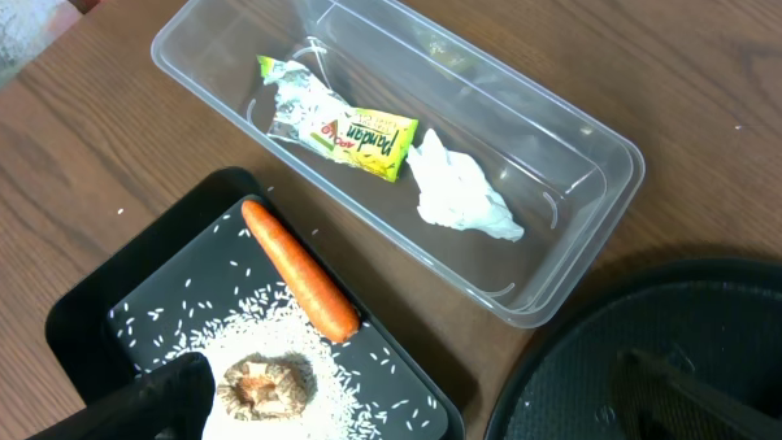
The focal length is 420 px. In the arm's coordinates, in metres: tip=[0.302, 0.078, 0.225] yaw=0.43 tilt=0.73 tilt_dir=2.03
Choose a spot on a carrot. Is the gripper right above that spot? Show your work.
Carrot: pixel (326, 306)
Going straight down, the gripper lands at: (418, 350)
Gap right in the image ~ -0.067 m
Gap up in the image ~ 0.031 m
Image right, in the arm's axes = (cos(yaw), sin(yaw)) = (cos(0.43), sin(0.43)) = (0.909, 0.417)
Image up, in the arm's axes = (-sin(yaw), cos(yaw)) = (-0.417, 0.909)
Move = gap right * image right + gap up * image up = -0.067 * (0.909, 0.417) + 0.031 * (-0.417, 0.909) = (-0.074, 0.000) m
Goal = tip + move = (0.302, 0.078) + (-0.074, 0.000) = (0.228, 0.078) m
Distance to move = sqrt((-0.074)**2 + 0.000**2) = 0.074 m
Lined up (within 0.02 m)? 0.074 >= 0.02, so no
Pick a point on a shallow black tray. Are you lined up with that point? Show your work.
Shallow black tray: pixel (95, 361)
Going straight down, the gripper lands at: (418, 350)
Gap right in the image ~ -0.250 m
Gap up in the image ~ -0.012 m
Image right, in the arm's axes = (cos(yaw), sin(yaw)) = (cos(0.43), sin(0.43)) = (0.909, 0.417)
Image up, in the arm's axes = (-sin(yaw), cos(yaw)) = (-0.417, 0.909)
Move = gap right * image right + gap up * image up = -0.250 * (0.909, 0.417) + (-0.012) * (-0.417, 0.909) = (-0.222, -0.115) m
Goal = tip + move = (0.302, 0.078) + (-0.222, -0.115) = (0.080, -0.037) m
Distance to move = sqrt((-0.222)**2 + (-0.115)**2) = 0.250 m
Lined up (within 0.02 m)? 0.250 >= 0.02, so no
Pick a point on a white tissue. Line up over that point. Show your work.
White tissue: pixel (463, 204)
Going straight down, the gripper lands at: (418, 350)
Gap right in the image ~ 0.033 m
Gap up in the image ~ 0.106 m
Image right, in the arm's axes = (cos(yaw), sin(yaw)) = (cos(0.43), sin(0.43)) = (0.909, 0.417)
Image up, in the arm's axes = (-sin(yaw), cos(yaw)) = (-0.417, 0.909)
Move = gap right * image right + gap up * image up = 0.033 * (0.909, 0.417) + 0.106 * (-0.417, 0.909) = (-0.014, 0.110) m
Goal = tip + move = (0.302, 0.078) + (-0.014, 0.110) = (0.288, 0.188) m
Distance to move = sqrt((-0.014)**2 + 0.110**2) = 0.111 m
Already lined up (within 0.02 m)? 0.111 >= 0.02, so no
